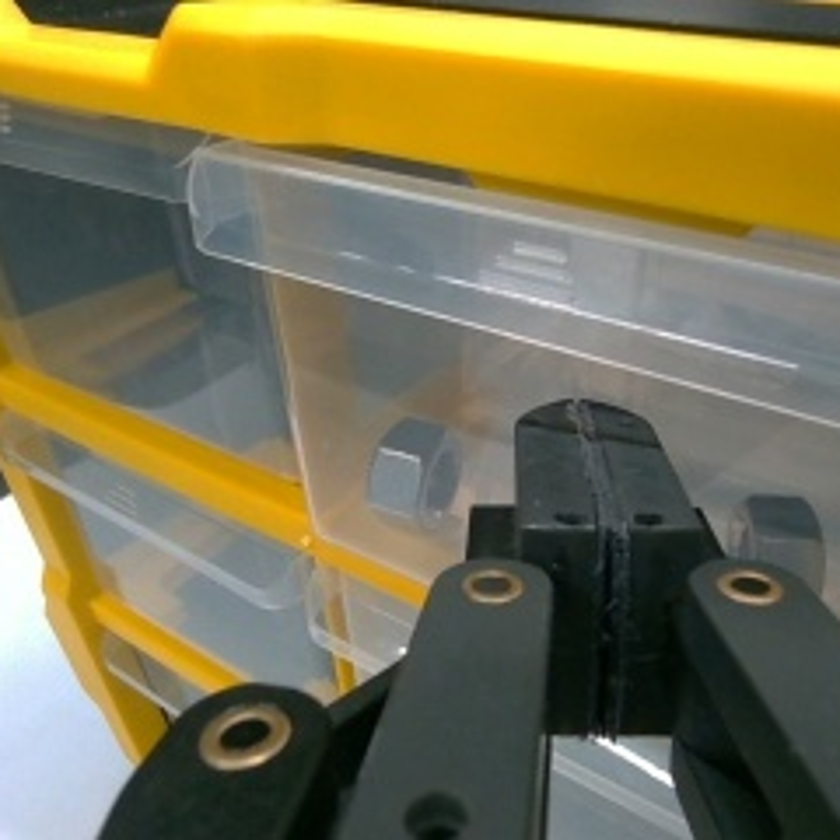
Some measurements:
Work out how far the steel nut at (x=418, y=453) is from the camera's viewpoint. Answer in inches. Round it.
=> From the viewpoint of this photo, the steel nut at (x=418, y=453) is 5 inches away.
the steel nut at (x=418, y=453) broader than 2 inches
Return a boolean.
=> false
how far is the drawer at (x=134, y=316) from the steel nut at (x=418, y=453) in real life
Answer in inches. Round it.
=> As the crow flies, the steel nut at (x=418, y=453) to the drawer at (x=134, y=316) is 3 inches.
